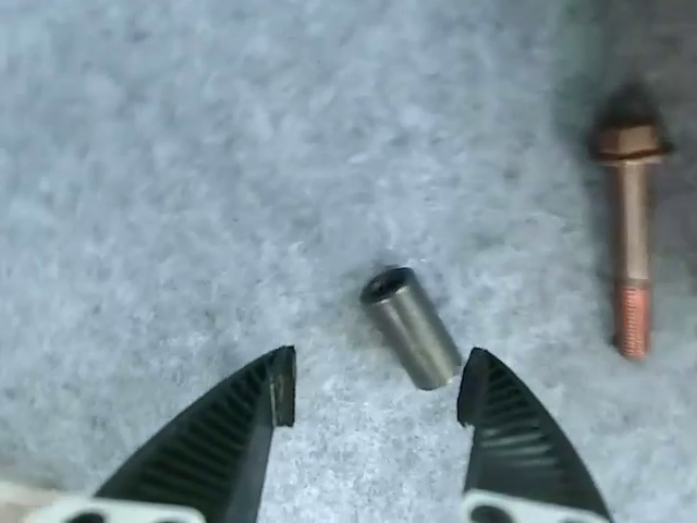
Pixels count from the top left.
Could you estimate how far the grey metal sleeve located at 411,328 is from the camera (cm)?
14.7 cm from the camera.
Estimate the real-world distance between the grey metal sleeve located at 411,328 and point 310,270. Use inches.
About 1.4 in apart.
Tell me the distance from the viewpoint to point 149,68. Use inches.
5.0 in or so.
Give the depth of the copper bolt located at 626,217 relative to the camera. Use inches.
That's 6.1 in.
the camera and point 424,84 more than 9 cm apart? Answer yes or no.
yes
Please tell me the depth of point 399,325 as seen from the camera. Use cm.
14.7 cm from the camera.
